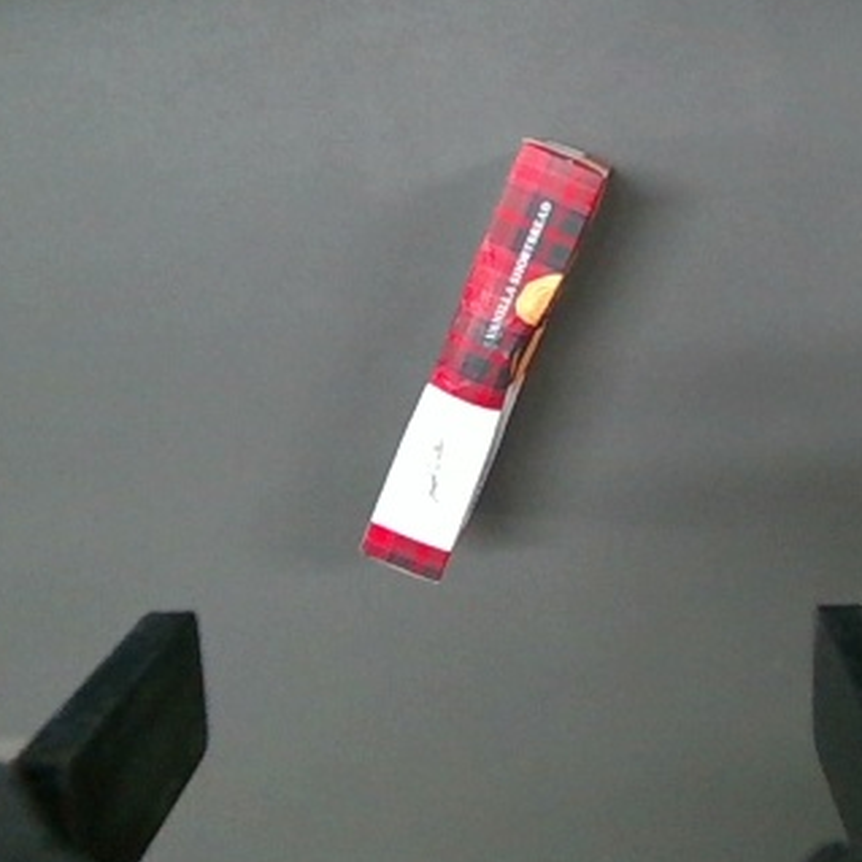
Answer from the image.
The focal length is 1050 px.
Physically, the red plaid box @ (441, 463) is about 219 mm in length.
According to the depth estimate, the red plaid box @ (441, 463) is 486 mm from the camera.
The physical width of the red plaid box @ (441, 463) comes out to 40 mm.
